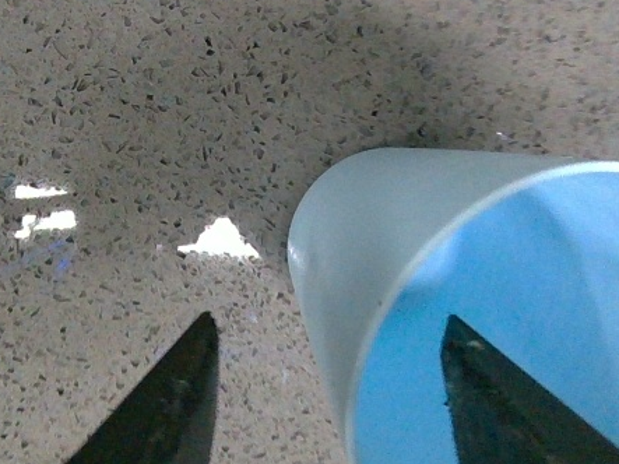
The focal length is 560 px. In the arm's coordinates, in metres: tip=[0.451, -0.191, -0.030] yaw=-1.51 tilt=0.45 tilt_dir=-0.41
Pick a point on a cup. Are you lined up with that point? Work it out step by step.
Cup: pixel (581, 266)
Spot straight below the gripper: (320, 350)
Error right in the image ≈ 0.070 m
Error up in the image ≈ 0.011 m
Image right, in the arm's axes = (cos(yaw), sin(yaw)) = (cos(-1.51), sin(-1.51)) = (0.061, -0.998)
Image up, in the arm's axes = (-sin(yaw), cos(yaw)) = (0.998, 0.061)
Move = error right × image right + error up × image up = 0.070 × (0.061, -0.998) + 0.011 × (0.998, 0.061) = (0.015, -0.069) m
Target = tip + move = (0.451, -0.191) + (0.015, -0.069) = (0.466, -0.260) m
Distance to move = √(0.015² + (-0.069)²) = 0.071 m
Lined up (within 0.02 m)? 0.071 ≥ 0.02, so no
